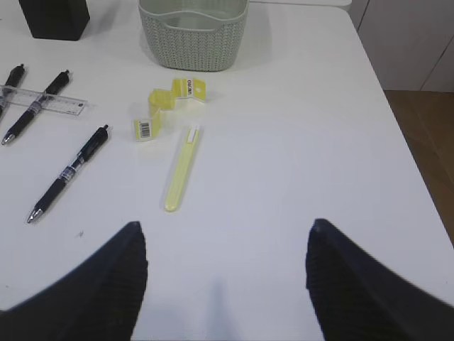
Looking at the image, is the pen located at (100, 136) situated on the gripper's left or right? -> left
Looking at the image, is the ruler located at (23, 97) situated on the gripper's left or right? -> left
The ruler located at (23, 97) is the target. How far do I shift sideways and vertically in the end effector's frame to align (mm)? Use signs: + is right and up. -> -258, -47
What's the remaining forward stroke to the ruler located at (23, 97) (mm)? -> 359
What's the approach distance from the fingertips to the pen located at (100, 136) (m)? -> 0.305
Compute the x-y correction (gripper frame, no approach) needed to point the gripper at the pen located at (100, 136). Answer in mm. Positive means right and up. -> -147, -82
